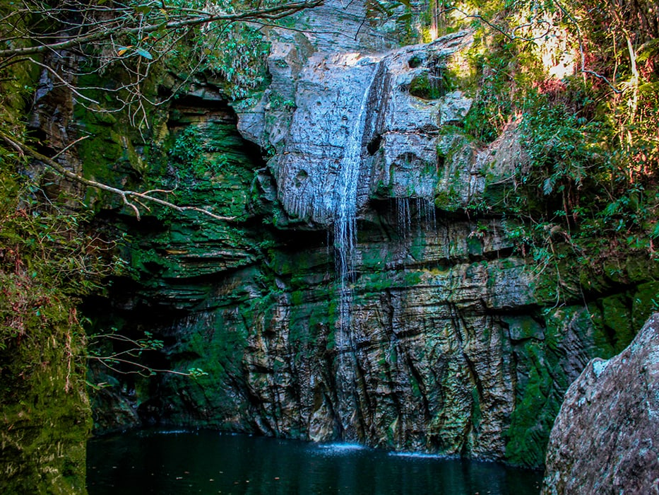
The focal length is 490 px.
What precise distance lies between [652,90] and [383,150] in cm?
482

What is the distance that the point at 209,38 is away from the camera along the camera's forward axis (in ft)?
42.0

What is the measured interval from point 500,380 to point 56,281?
24.1 feet

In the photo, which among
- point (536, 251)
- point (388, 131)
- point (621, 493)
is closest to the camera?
point (621, 493)

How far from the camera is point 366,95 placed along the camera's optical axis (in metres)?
12.2

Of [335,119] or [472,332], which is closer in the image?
[472,332]

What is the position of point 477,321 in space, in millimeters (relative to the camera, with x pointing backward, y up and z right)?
(-9107, -1384, 2783)

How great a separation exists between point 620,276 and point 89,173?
10332 mm

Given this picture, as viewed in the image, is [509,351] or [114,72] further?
[114,72]

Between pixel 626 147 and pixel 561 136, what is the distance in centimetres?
100

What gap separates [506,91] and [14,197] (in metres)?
9.24

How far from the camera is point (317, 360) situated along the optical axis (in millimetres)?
10882

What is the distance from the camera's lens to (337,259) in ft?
36.0

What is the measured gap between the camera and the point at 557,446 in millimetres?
4307

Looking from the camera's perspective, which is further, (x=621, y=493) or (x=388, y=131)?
(x=388, y=131)

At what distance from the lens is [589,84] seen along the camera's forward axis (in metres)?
8.69

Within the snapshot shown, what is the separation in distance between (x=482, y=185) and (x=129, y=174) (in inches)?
307

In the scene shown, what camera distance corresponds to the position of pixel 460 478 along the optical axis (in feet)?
24.0

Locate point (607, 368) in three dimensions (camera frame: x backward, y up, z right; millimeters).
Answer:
(-4171, -1046, 2403)

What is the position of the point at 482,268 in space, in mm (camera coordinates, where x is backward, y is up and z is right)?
(-9167, -394, 2896)

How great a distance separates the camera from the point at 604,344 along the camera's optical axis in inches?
294

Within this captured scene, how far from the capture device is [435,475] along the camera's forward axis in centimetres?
748

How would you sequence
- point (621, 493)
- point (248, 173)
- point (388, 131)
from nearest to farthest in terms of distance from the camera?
point (621, 493)
point (388, 131)
point (248, 173)
